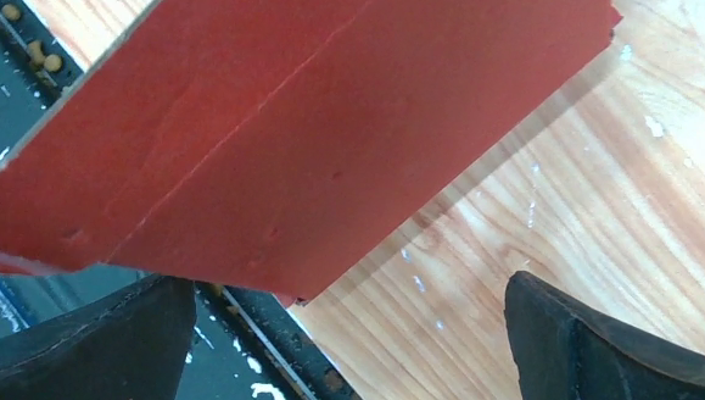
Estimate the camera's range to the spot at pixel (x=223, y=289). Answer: 19.9 centimetres
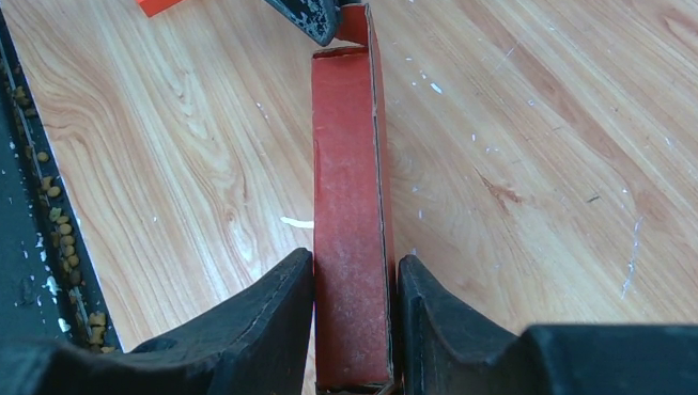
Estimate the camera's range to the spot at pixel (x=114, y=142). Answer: 27.4 centimetres
